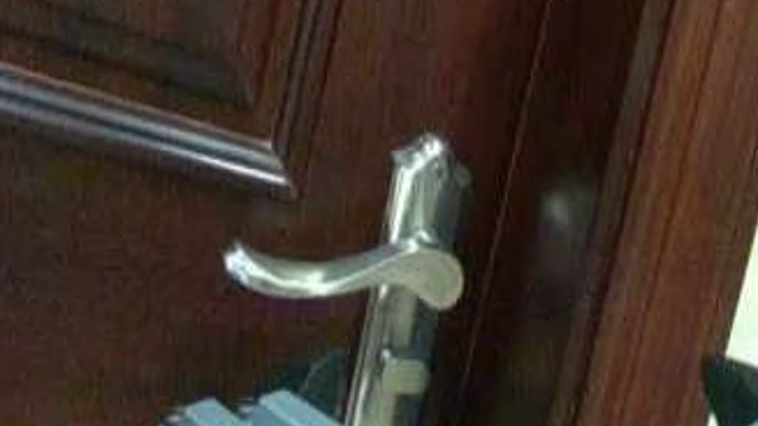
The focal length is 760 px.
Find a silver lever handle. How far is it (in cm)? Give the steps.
Location: (416, 265)
Endpoints: (225, 256), (461, 276)
Span in pixels = √((461 - 225)² + (276 - 256)²) = 237 px
Physical span ≈ 11.0 cm
Depth = focal length · physical span / span in pixels = 760 · 11.0 / 237 = 35.3 cm
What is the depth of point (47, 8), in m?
0.338
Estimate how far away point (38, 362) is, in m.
0.349
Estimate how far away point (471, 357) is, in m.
0.420
